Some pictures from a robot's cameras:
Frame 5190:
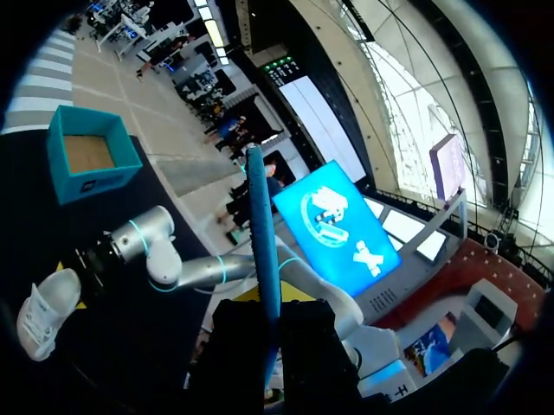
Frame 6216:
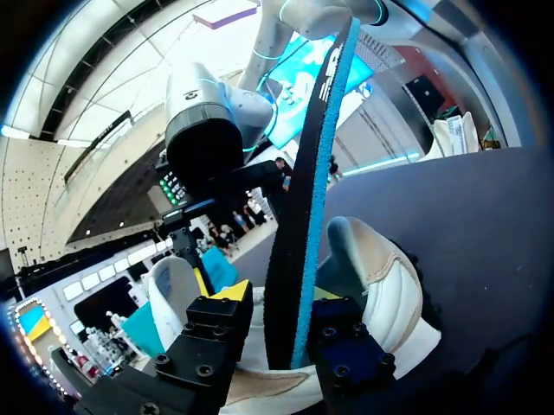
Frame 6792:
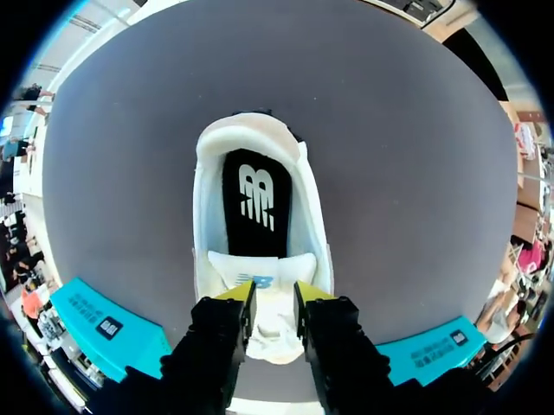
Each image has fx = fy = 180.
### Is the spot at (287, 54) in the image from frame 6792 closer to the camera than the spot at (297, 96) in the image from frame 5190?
yes

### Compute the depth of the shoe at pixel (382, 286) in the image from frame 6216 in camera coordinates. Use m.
approx. 0.07 meters

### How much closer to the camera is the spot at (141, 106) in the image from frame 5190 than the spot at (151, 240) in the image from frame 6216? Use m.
3.80 meters

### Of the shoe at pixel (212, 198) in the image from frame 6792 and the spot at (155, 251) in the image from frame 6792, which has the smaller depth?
the shoe at pixel (212, 198) in the image from frame 6792

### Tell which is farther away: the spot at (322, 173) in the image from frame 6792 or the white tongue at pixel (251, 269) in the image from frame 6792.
the spot at (322, 173) in the image from frame 6792

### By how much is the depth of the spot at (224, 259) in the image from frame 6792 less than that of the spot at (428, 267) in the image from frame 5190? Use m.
1.72 meters

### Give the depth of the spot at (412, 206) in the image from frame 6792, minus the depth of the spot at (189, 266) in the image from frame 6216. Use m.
0.06 meters

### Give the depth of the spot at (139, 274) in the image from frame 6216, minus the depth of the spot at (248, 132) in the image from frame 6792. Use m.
4.59 meters

